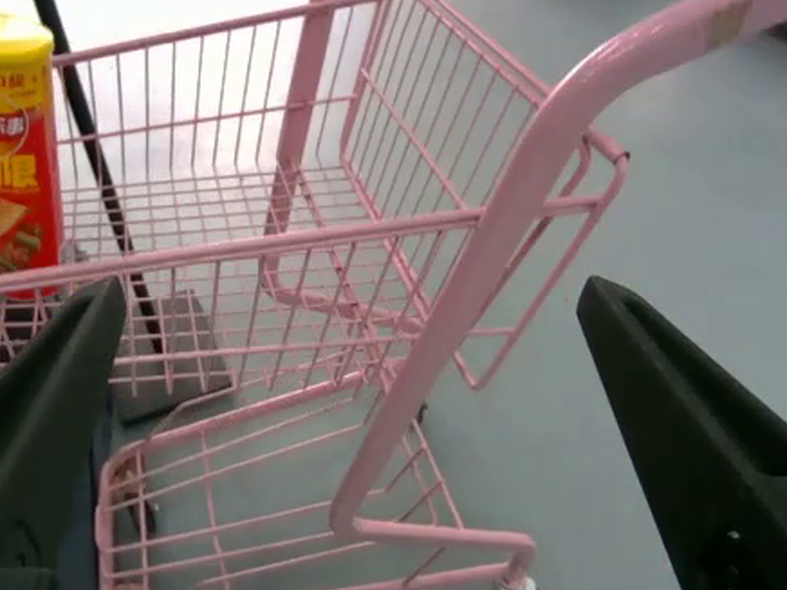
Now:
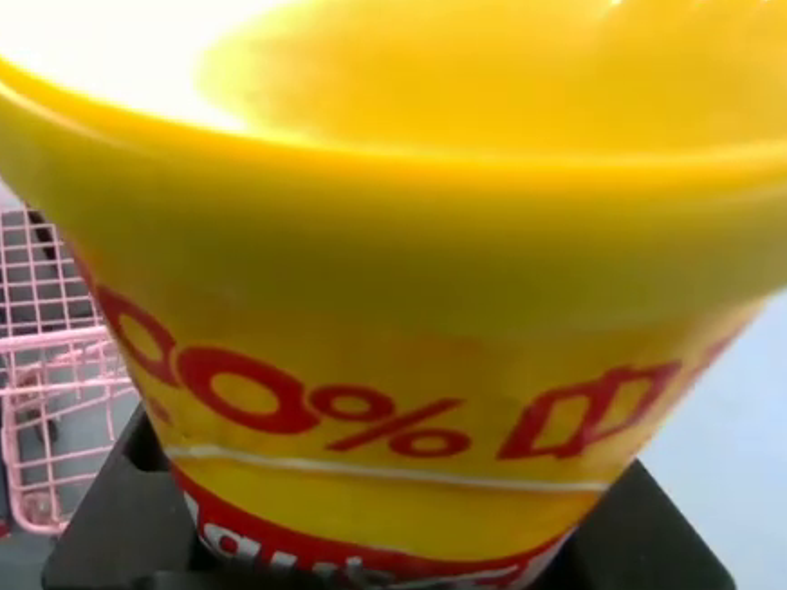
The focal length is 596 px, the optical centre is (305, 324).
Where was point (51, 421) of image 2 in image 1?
[148, 501]
